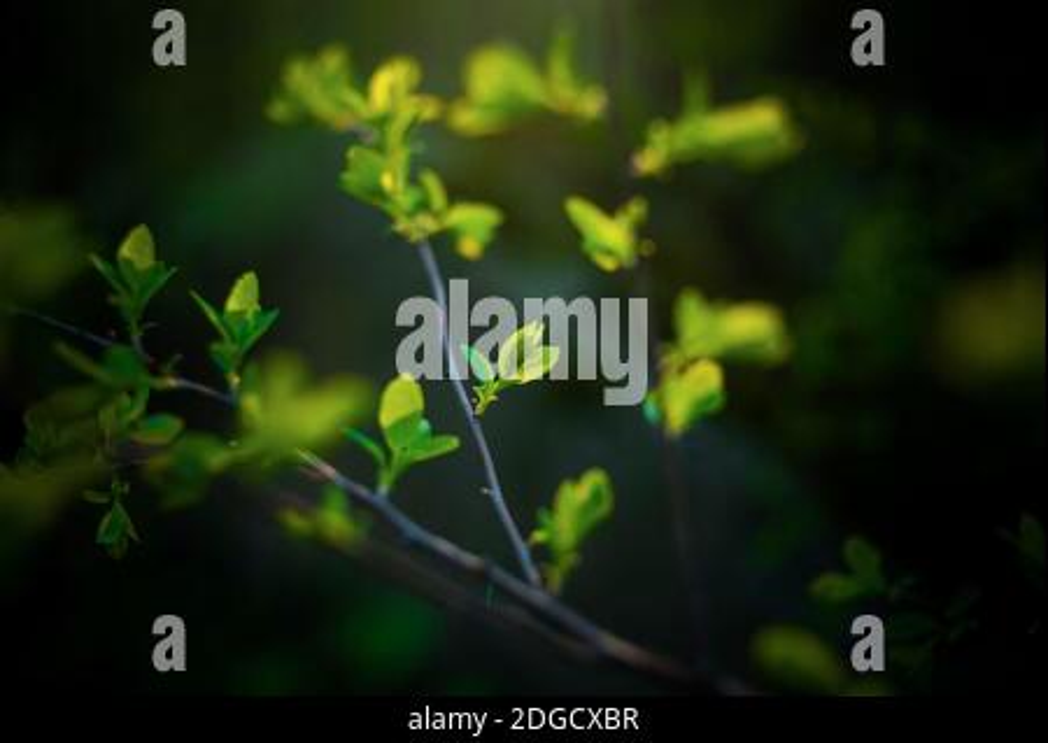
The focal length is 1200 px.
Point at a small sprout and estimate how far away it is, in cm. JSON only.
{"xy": [718, 133], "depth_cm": 20.7}
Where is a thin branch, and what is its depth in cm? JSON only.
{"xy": [478, 564], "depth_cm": 18.2}
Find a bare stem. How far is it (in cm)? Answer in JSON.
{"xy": [476, 422], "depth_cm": 19.9}
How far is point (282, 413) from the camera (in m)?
0.169
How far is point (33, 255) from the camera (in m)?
0.193
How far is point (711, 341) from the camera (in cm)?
20.1
